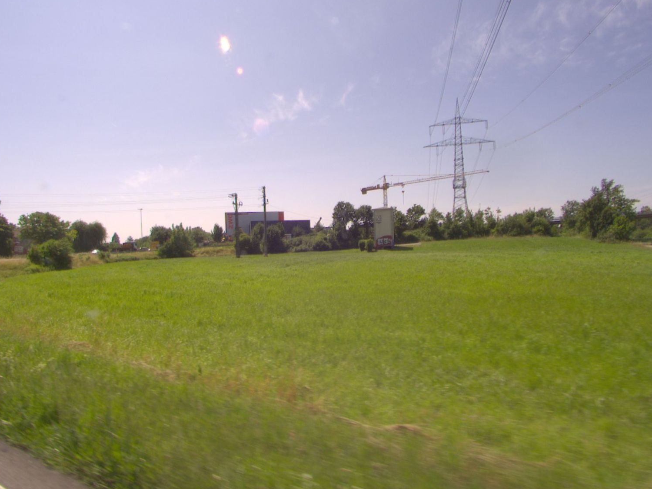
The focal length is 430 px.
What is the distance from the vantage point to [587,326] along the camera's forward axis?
10884mm

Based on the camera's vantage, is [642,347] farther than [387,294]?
No

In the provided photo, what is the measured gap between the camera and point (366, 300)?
18.1 m

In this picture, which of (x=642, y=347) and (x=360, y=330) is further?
(x=360, y=330)

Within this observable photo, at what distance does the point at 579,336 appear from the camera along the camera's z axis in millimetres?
10099

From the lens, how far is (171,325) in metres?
13.4

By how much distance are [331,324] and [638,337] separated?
739 centimetres

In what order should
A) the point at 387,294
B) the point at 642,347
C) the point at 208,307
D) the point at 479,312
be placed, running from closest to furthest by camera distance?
the point at 642,347
the point at 479,312
the point at 208,307
the point at 387,294

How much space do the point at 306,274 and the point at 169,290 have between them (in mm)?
13728

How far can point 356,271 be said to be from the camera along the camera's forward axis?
3733cm

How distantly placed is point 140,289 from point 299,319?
14090mm

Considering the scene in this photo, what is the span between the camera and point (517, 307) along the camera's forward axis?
48.6ft

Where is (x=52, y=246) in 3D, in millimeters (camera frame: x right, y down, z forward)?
(-40427, 311, 61403)

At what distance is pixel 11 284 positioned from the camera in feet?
102

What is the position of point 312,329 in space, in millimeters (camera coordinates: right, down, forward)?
(-354, 2118, 11062)

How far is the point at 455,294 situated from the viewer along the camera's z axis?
18726mm

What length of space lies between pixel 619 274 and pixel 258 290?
21480mm

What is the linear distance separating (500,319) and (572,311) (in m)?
3.30

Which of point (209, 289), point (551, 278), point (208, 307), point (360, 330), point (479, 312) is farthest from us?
point (551, 278)

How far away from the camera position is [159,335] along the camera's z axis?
11599 millimetres

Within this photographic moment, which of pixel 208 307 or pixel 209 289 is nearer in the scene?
pixel 208 307

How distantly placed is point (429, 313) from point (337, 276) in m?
18.8

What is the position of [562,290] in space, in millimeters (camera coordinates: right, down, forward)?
(10475, 1952, 19447)
